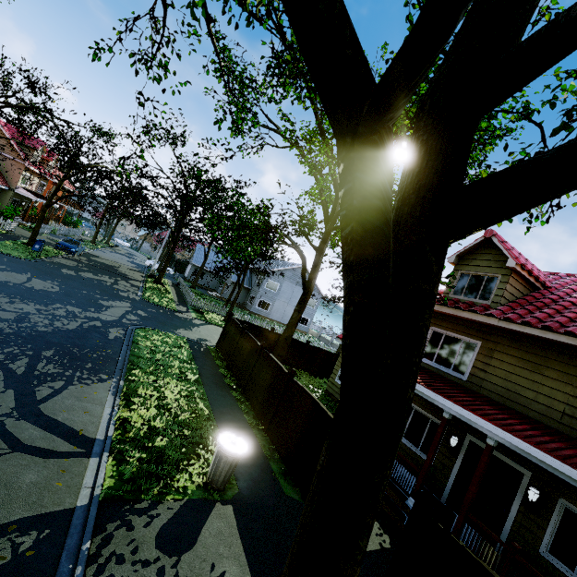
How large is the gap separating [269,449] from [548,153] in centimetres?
927

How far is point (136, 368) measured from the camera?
1069 cm

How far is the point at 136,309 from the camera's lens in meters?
18.7

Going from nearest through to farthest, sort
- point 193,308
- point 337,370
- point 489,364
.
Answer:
point 489,364
point 337,370
point 193,308

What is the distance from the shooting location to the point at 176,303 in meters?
26.7

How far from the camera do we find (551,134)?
13.3 feet

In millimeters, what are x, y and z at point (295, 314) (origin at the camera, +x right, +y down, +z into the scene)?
(420, 1483, 16998)

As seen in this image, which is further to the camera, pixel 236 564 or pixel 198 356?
pixel 198 356

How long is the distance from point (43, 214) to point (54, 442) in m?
24.5

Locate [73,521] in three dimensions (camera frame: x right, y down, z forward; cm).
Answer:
(-339, 366, 468)

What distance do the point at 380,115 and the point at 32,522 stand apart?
6.74 metres

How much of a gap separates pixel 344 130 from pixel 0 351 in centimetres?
1092

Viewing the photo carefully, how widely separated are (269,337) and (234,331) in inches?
129

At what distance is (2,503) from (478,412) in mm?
9764

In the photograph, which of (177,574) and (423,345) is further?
(177,574)

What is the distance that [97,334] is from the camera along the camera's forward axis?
40.1ft

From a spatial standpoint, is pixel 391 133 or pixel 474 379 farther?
pixel 474 379

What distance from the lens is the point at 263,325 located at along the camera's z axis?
3134 cm

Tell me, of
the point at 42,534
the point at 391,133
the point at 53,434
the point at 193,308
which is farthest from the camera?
the point at 193,308

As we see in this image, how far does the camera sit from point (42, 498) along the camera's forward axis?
4.81m

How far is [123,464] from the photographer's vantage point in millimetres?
6062

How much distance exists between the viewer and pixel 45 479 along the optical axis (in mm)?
5128

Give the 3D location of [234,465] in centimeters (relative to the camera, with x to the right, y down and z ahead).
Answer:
(-117, 385, 645)
